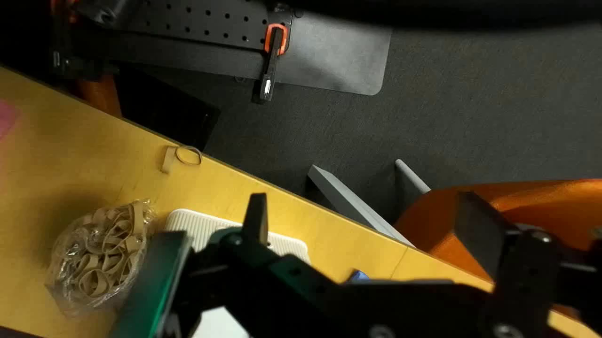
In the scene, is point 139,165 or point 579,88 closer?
point 139,165

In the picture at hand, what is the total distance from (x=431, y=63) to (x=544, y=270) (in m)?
1.695

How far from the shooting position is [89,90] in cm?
62.5

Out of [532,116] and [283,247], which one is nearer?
[283,247]

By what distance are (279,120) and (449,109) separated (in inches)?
32.74

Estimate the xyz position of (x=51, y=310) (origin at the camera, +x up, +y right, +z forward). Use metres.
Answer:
(-0.265, -0.475, 0.653)

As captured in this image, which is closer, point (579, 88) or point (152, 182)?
point (152, 182)

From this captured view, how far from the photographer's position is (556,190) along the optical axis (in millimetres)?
892

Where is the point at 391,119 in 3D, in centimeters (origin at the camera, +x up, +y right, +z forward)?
(24.6, 42.6, 164.7)

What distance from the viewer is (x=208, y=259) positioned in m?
0.112

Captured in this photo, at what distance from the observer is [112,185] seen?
628mm

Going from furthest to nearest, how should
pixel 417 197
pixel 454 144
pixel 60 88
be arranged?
pixel 454 144
pixel 417 197
pixel 60 88

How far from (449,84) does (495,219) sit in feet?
5.571

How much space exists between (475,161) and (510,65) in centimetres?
48.9

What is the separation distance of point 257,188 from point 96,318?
1.318 ft

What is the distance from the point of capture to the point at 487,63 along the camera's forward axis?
165.3 cm

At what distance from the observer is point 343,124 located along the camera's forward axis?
5.312ft

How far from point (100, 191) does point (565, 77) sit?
2.082 meters

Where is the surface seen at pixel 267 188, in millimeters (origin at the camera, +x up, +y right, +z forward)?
(-34, -67, 674)

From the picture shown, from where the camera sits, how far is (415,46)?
158.0cm

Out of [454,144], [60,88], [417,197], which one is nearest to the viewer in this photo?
[60,88]

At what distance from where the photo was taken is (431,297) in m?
0.091

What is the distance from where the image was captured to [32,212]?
61.4 cm
